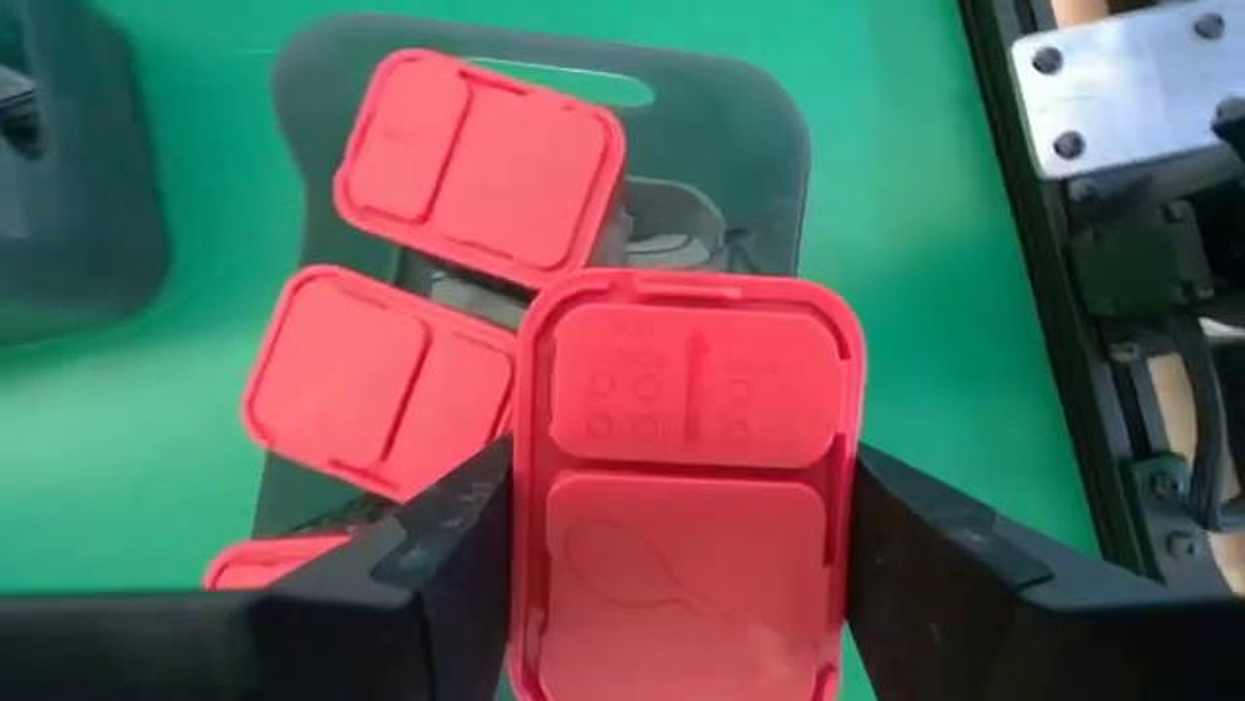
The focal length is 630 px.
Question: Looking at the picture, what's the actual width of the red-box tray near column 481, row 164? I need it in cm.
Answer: roughly 4.8cm

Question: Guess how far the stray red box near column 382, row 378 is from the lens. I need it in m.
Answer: roughly 0.153m

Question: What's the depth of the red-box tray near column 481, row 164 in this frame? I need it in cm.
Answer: roughly 15.5cm

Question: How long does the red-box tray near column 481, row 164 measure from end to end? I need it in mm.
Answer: roughly 67mm

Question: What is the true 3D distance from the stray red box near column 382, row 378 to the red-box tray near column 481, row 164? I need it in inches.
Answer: roughly 2.3in

